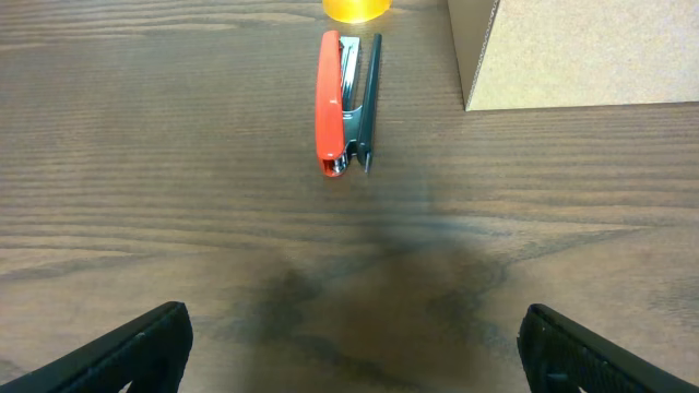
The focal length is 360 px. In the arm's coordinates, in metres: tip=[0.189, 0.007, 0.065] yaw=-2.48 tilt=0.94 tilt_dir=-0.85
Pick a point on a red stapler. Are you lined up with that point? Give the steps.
Red stapler: at (343, 121)
Spot straight below the gripper: (363, 346)
Offset right in the image ≈ -0.009 m
Offset up in the image ≈ 0.116 m
Image right, in the arm's axes = (cos(yaw), sin(yaw)) = (cos(-2.48), sin(-2.48)) = (-0.789, -0.614)
Image up, in the arm's axes = (-sin(yaw), cos(yaw)) = (0.614, -0.789)
Move = offset right · image right + offset up · image up = -0.009 · (-0.789, -0.614) + 0.116 · (0.614, -0.789) = (0.078, -0.086) m
Goal = tip + move = (0.189, 0.007) + (0.078, -0.086) = (0.267, -0.079) m
Length of the move = √(0.078² + (-0.086)²) = 0.116 m
Lined up (within 0.02 m)? 0.116 ≥ 0.02, so no
